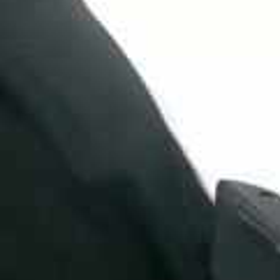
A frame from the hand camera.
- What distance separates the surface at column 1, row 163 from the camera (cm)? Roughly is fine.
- 15 centimetres
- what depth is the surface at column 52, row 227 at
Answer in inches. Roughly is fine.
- 5 inches
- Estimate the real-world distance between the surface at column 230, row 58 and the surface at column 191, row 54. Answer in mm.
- 13 millimetres
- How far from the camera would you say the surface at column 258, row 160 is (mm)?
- 159 millimetres
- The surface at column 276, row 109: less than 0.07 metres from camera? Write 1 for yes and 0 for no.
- 0
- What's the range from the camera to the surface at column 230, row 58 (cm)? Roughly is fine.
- 18 centimetres
